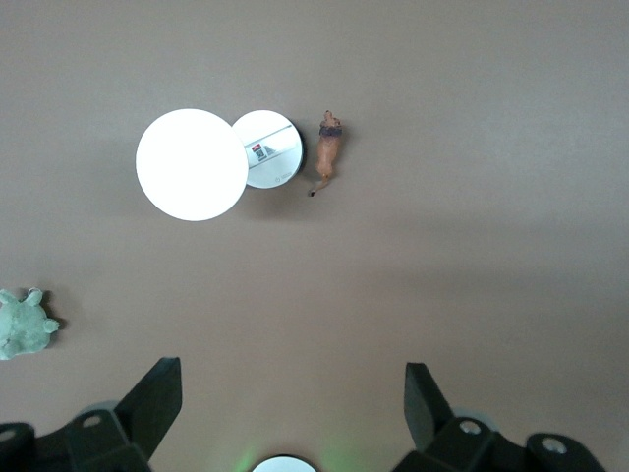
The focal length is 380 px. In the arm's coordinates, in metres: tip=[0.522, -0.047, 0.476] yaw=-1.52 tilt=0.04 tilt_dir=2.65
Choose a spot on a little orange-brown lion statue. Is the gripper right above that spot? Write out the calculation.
Little orange-brown lion statue: pixel (330, 130)
Where the gripper would land: (318, 241)
Gap right in the picture ~ 0.022 m
Gap up in the picture ~ 0.169 m
Picture right, in the arm's axes = (cos(yaw), sin(yaw)) = (cos(-1.52), sin(-1.52)) = (0.051, -0.999)
Picture up, in the arm's axes = (-sin(yaw), cos(yaw)) = (0.999, 0.051)
Move = gap right * picture right + gap up * picture up = 0.022 * (0.051, -0.999) + 0.169 * (0.999, 0.051) = (0.170, -0.013) m
New position = tip + move = (0.522, -0.047) + (0.170, -0.013) = (0.692, -0.060) m
Distance to move = sqrt(0.170**2 + (-0.013)**2) = 0.170 m
Lined up (within 0.02 m)? 0.170 >= 0.02, so no
